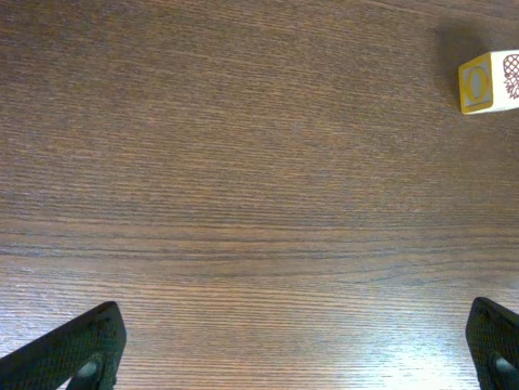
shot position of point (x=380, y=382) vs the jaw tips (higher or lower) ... lower
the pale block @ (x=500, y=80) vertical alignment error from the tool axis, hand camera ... 1.8 in up
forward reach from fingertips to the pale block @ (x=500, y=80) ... 5.1 in
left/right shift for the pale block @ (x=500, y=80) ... 4.4 in to the right
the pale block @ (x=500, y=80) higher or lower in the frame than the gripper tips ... higher
